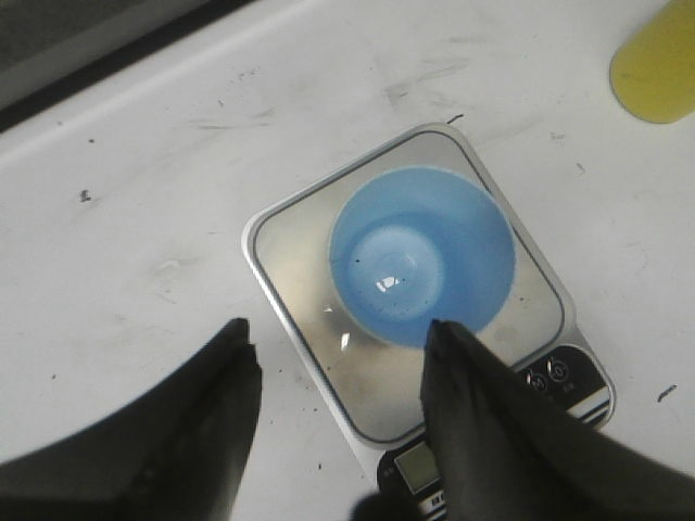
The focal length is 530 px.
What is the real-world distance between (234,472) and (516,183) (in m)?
0.283

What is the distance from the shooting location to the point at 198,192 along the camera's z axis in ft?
1.081

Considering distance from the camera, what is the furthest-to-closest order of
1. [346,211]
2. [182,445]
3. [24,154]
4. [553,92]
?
[553,92], [24,154], [346,211], [182,445]

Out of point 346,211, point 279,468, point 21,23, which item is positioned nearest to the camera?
point 346,211

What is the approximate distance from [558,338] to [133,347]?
0.241 meters

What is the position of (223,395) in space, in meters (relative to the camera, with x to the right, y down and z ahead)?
(-0.022, 0.028, 0.094)

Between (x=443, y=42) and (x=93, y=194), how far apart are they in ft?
0.796

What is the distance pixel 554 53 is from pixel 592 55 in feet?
0.086

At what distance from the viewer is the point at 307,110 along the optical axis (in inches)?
13.46

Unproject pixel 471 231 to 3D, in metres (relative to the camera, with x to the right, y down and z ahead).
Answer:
(0.053, -0.002, 0.229)

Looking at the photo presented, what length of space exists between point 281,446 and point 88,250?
0.163 m

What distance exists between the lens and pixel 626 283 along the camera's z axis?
33.4 cm

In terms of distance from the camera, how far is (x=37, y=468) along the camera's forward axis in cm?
6.4

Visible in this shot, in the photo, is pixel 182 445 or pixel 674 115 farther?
pixel 674 115

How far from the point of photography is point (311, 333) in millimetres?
283

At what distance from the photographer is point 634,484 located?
6.4 centimetres

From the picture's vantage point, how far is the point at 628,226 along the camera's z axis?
341 mm

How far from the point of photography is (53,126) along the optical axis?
0.331 metres

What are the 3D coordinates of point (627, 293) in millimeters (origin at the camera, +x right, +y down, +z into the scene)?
(173, 36, 333)

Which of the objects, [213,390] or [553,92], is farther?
[553,92]

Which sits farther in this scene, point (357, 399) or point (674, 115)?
point (674, 115)

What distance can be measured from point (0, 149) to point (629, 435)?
0.415 metres

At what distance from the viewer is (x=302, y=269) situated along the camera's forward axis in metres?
0.287
